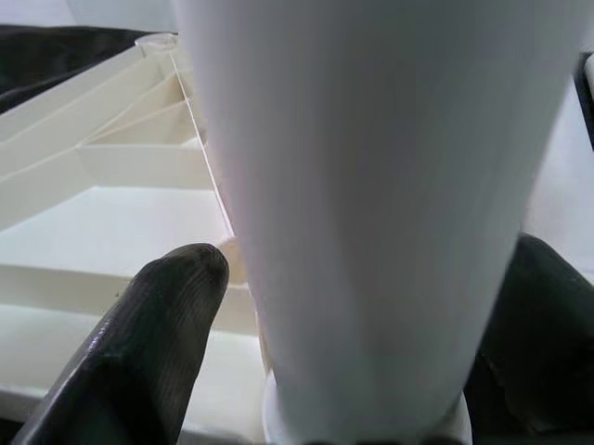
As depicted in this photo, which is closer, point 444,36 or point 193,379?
point 444,36

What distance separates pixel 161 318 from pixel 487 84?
61 millimetres

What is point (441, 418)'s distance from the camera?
70mm

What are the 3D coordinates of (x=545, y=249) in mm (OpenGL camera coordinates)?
(48, -6, -71)

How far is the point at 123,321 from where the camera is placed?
0.061 m

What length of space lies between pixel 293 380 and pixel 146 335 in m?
0.028

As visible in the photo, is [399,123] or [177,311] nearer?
[399,123]

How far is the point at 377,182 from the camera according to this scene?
0.167ft

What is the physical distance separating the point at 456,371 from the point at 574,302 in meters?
0.023

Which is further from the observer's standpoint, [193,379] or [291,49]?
[193,379]

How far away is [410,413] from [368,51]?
0.196ft

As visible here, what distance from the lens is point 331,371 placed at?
6.2 cm

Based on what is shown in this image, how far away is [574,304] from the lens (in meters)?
0.062

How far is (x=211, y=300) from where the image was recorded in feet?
0.271

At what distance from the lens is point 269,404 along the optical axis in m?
0.084

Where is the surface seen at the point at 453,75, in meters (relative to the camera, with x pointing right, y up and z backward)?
(0.019, 0.017, -0.045)

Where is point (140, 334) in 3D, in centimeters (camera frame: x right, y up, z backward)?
(-2.5, -1.9, -6.0)

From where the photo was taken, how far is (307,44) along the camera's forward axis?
0.043 meters

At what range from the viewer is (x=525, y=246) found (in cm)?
7.2

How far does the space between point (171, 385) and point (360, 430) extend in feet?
0.115

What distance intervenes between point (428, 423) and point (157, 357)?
5.0 cm
